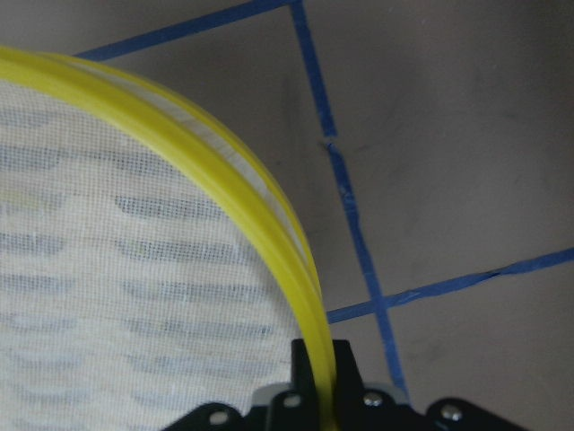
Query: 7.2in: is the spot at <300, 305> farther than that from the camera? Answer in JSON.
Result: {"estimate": false}
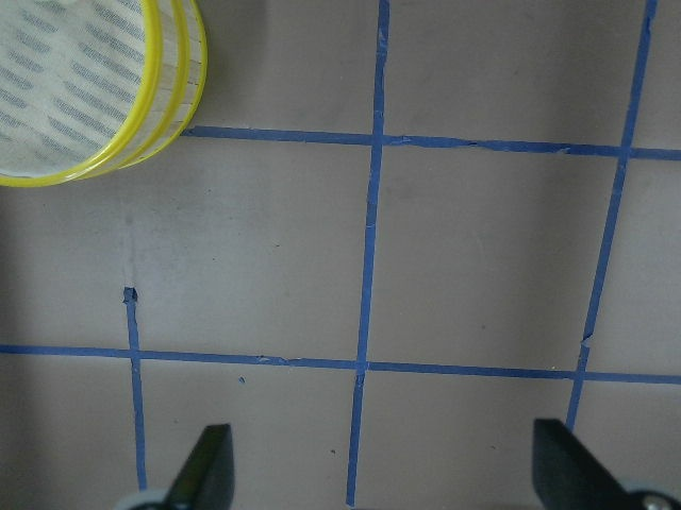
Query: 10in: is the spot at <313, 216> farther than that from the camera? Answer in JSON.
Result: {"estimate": true}
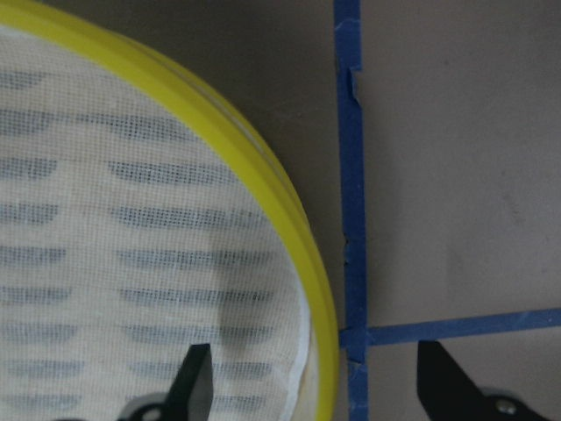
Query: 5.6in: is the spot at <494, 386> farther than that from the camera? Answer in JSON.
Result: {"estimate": true}
